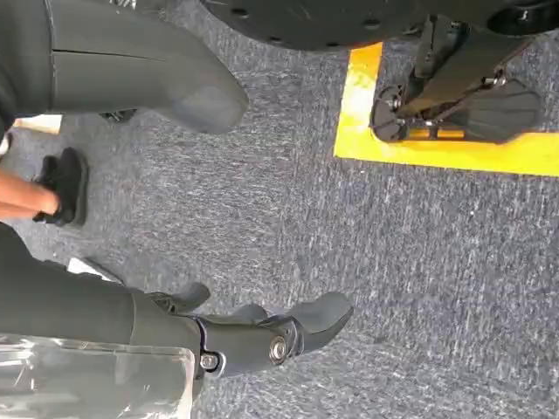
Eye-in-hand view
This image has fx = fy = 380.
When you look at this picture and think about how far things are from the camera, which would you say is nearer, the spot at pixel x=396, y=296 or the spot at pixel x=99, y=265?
the spot at pixel x=396, y=296

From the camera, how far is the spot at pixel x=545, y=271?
about 0.541 metres

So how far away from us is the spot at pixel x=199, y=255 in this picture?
about 0.898 metres

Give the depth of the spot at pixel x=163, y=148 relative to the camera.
about 0.981 metres

